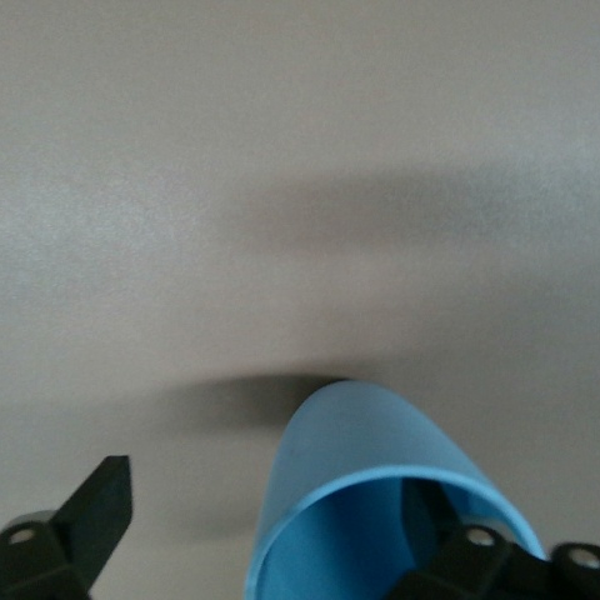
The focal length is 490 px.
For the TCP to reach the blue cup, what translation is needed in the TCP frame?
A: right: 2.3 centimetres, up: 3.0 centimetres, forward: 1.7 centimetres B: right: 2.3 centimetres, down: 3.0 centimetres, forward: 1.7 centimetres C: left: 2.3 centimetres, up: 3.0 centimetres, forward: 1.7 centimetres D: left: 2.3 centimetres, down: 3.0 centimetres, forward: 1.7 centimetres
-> B
